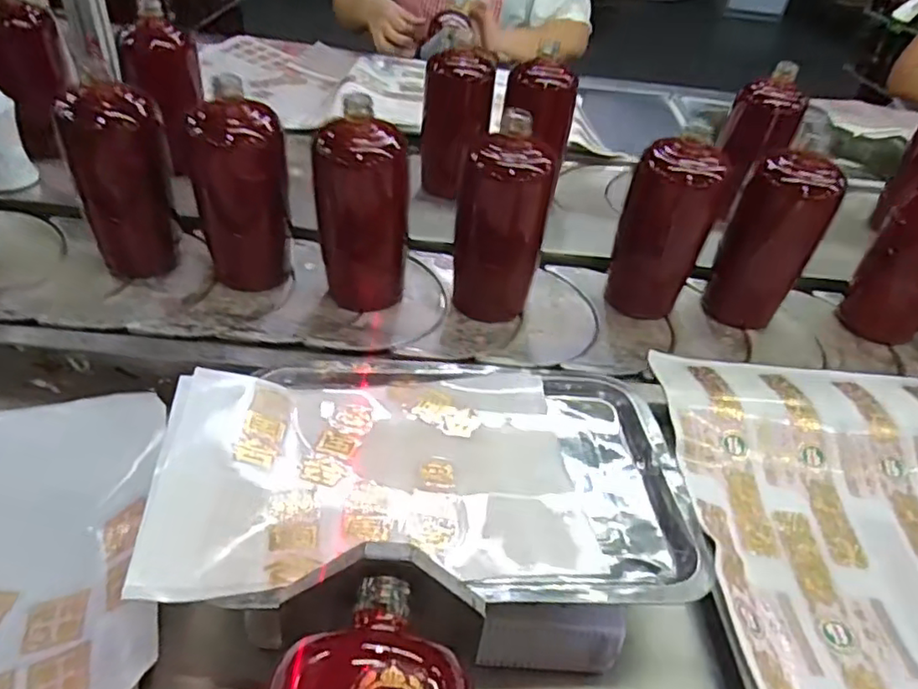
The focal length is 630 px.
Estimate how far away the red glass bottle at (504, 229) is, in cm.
58.5
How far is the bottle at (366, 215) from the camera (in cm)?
57.2
